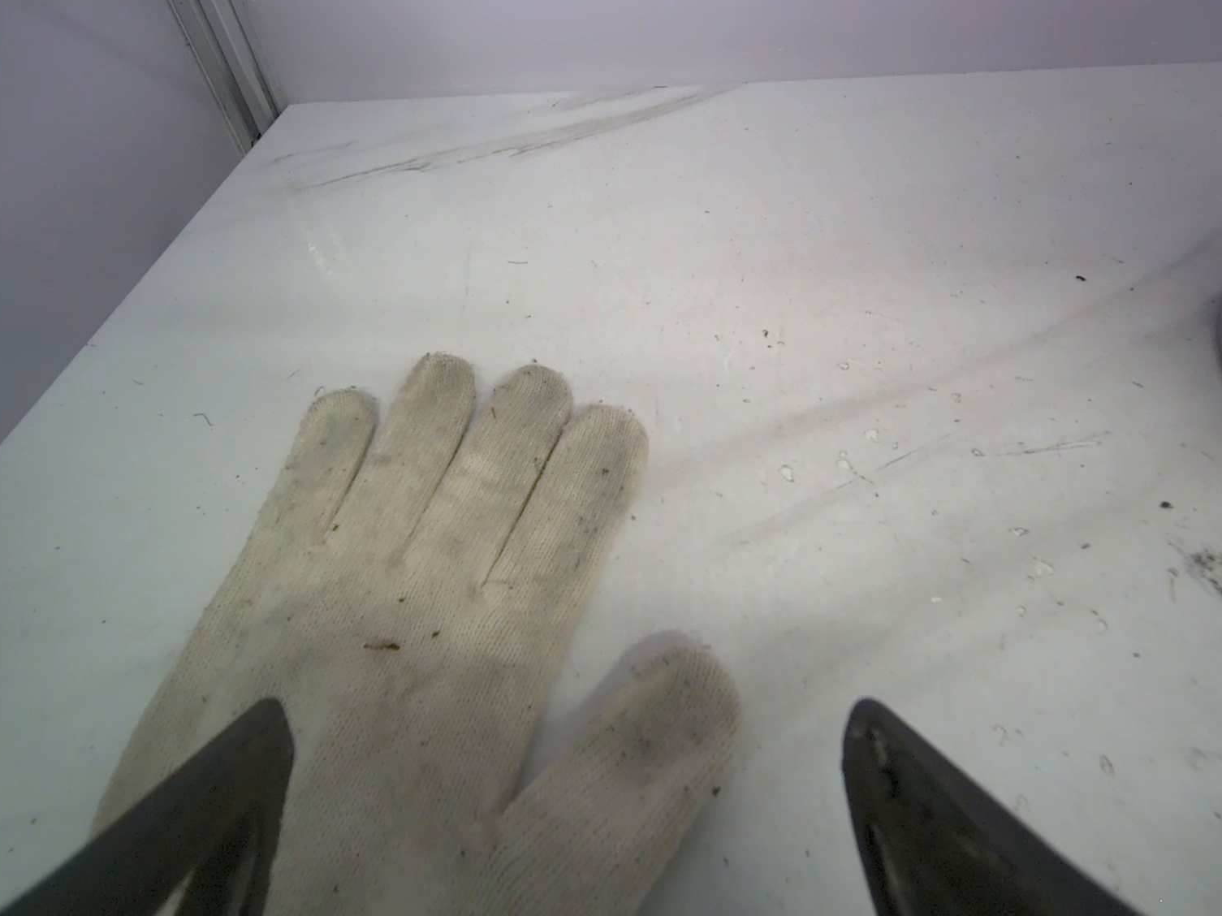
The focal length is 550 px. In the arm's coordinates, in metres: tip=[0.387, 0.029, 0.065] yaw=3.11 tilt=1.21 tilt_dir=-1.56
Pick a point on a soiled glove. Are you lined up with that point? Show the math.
Soiled glove: at (404, 593)
Where the gripper would land if it went straight down: (583, 787)
Offset right in the image: about -0.050 m
Offset up in the image: about 0.046 m
Image right, in the arm's axes = (cos(yaw), sin(yaw)) = (cos(3.11), sin(3.11)) = (-1.000, 0.032)
Image up, in the arm's axes = (-sin(yaw), cos(yaw)) = (-0.032, -1.000)
Move = offset right * image right + offset up * image up = -0.050 * (-1.000, 0.032) + 0.046 * (-0.032, -1.000) = (0.049, -0.048) m
New position = tip + move = (0.387, 0.029) + (0.049, -0.048) = (0.436, -0.019) m
Length of the move = sqrt(0.049^2 + (-0.048)^2) = 0.069 m
Lined up (within 0.02 m)? 0.069 >= 0.02, so no
